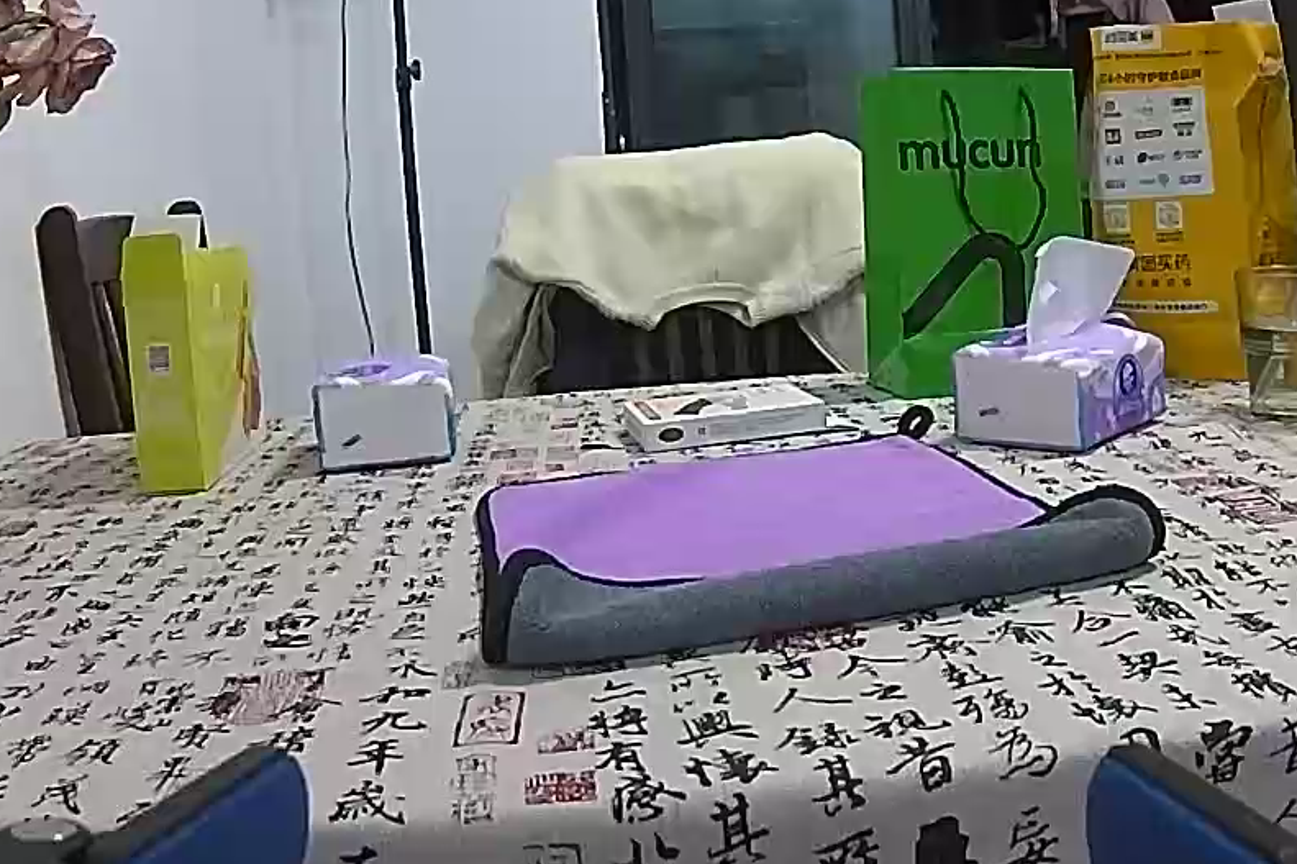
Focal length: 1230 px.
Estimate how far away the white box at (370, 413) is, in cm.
87.9
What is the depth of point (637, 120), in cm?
240.7
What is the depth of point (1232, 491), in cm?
63.9
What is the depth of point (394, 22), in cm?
204.9
